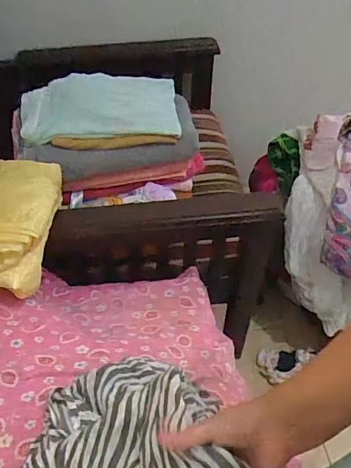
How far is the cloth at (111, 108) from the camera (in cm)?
88.9
